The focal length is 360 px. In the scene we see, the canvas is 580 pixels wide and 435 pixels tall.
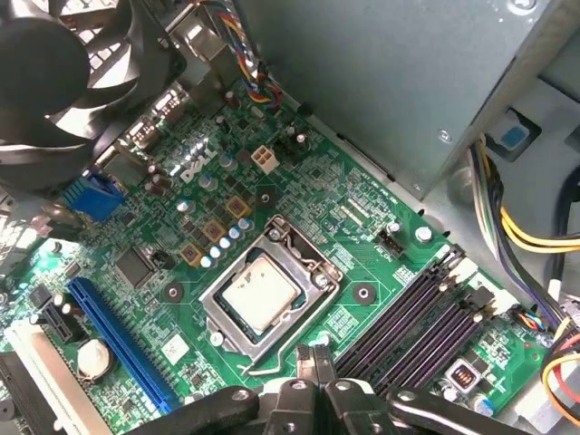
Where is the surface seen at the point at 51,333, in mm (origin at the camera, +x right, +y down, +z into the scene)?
(-142, 66, 211)

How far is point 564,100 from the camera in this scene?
19.6cm

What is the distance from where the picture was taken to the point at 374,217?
19.3 centimetres

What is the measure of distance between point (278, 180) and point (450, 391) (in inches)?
5.35

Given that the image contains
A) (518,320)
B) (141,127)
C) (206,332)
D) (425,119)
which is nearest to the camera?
(425,119)

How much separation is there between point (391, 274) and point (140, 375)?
142 mm

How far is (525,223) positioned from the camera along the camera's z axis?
18.9cm

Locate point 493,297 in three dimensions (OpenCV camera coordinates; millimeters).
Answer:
(89, 33, 156)

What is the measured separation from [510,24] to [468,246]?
0.453 feet

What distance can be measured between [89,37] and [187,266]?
4.77 inches

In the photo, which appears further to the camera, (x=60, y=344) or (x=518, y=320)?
(x=60, y=344)

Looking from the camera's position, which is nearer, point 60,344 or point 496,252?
point 496,252

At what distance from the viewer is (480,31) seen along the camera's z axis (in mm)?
79

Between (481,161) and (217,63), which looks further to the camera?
(217,63)

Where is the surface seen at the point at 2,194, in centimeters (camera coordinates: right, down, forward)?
(-14.4, -1.4, 17.7)

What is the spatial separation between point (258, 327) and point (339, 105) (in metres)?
0.12

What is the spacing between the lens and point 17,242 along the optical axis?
0.20 m

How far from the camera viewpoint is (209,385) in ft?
0.62

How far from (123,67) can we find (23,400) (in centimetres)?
18.6

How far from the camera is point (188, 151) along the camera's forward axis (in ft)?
0.72

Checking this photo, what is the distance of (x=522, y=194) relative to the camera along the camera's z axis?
19.2 cm

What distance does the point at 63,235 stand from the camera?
0.21m

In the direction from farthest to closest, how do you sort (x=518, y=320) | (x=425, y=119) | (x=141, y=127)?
(x=141, y=127) > (x=518, y=320) > (x=425, y=119)
